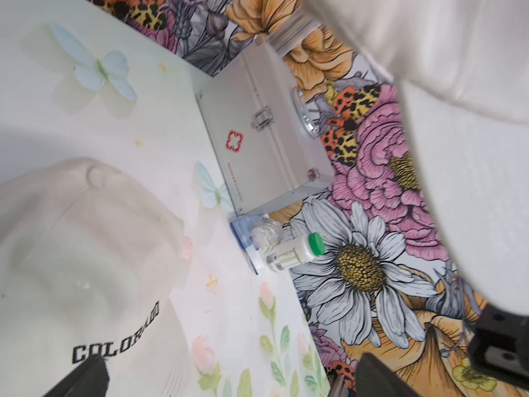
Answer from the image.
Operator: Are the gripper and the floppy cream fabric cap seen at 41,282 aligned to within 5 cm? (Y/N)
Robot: N
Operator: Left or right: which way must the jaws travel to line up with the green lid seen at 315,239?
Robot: right
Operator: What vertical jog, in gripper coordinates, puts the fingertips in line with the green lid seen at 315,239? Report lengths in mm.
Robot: down 147 mm
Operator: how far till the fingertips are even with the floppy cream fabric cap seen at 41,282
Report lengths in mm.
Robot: 61 mm
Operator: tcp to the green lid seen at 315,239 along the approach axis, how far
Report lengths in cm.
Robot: 34.1 cm
